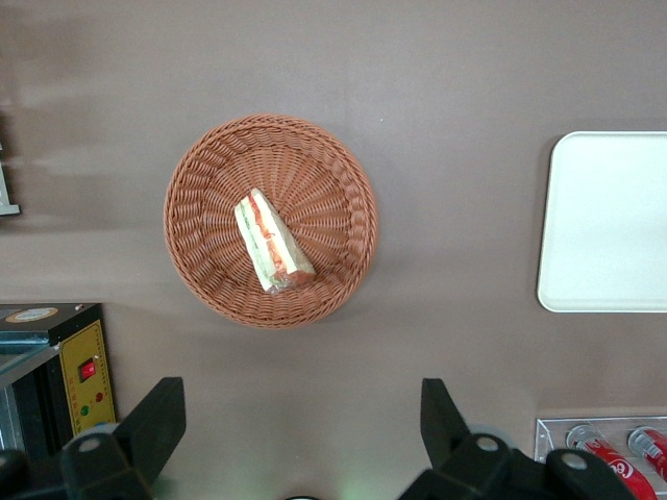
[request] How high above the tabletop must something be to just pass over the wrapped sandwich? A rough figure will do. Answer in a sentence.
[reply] Its top is 13 centimeters up.
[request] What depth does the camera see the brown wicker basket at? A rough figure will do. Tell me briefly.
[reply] About 58 centimeters from the camera.
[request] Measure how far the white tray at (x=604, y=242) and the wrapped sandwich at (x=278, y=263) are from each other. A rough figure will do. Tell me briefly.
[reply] approx 48 centimeters
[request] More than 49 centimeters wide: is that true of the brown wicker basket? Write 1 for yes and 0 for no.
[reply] 0
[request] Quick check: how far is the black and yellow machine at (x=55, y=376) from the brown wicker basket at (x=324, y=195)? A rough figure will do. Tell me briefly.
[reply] Around 43 centimeters, point to point.
